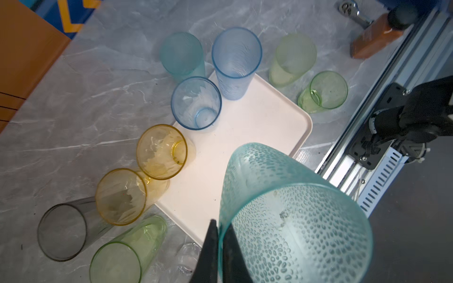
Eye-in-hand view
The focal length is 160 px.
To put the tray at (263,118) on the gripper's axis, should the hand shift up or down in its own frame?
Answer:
Down
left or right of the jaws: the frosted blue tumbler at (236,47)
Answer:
Right
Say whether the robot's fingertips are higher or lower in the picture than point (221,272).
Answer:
Higher
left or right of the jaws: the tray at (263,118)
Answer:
Right
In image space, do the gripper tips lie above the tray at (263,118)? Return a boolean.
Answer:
False
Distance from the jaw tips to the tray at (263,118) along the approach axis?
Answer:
0.31 metres
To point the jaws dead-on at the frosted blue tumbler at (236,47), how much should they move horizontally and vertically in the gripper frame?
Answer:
Right: 0.03 metres; up: 0.10 metres
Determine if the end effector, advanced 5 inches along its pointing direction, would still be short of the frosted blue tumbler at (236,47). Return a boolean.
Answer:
True
